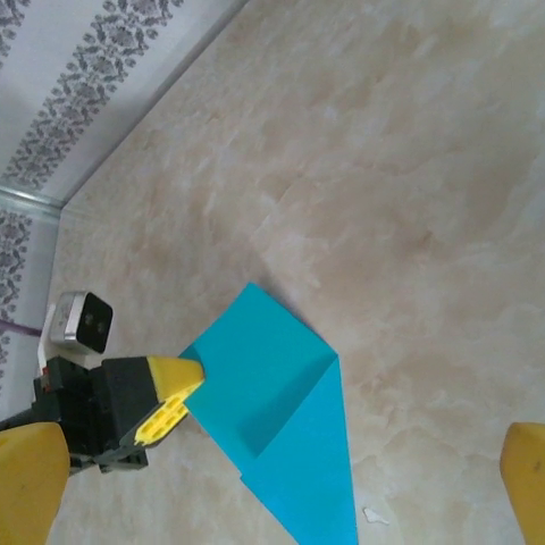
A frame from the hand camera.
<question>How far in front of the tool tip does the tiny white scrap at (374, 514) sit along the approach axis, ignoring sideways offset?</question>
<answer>9.1 cm</answer>
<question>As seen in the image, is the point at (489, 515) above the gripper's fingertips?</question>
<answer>no</answer>
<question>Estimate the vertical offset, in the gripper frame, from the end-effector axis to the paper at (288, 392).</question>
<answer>12.1 cm down</answer>
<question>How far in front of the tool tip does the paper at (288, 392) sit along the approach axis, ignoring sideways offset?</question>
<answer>16.0 cm</answer>
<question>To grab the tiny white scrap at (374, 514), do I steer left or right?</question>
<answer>right</answer>
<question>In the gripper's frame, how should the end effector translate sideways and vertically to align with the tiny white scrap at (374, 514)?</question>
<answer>4.9 cm right; 14.7 cm down</answer>
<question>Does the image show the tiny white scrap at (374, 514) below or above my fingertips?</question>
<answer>below</answer>
